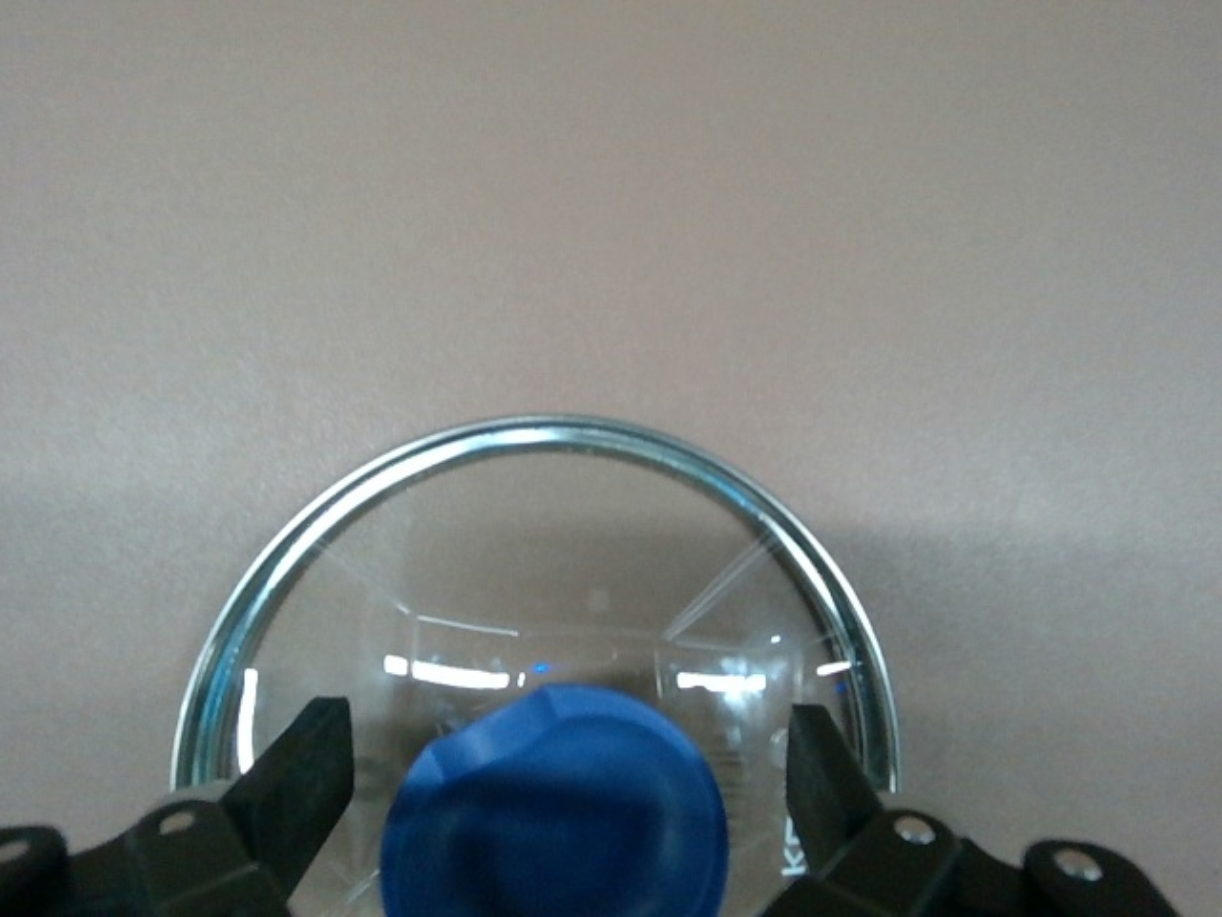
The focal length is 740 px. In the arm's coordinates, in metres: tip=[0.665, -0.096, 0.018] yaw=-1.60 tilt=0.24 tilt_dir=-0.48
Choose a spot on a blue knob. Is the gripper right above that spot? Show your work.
Blue knob: at (556, 809)
Going straight down, the gripper lands at: (570, 746)
Gap right in the image ≈ -0.004 m
Gap up in the image ≈ -0.003 m
Image right, in the arm's axes = (cos(yaw), sin(yaw)) = (cos(-1.60), sin(-1.60)) = (-0.029, -1.000)
Image up, in the arm's axes = (-sin(yaw), cos(yaw)) = (1.000, -0.029)
Move = gap right × image right + gap up × image up = -0.004 × (-0.029, -1.000) + (-0.003) × (1.000, -0.029) = (-0.003, 0.004) m
Goal = tip + move = (0.665, -0.096) + (-0.003, 0.004) = (0.662, -0.092) m
Distance to move = √((-0.003)² + 0.004²) = 0.005 m
Lined up (within 0.02 m)? 0.005 < 0.02, so yes
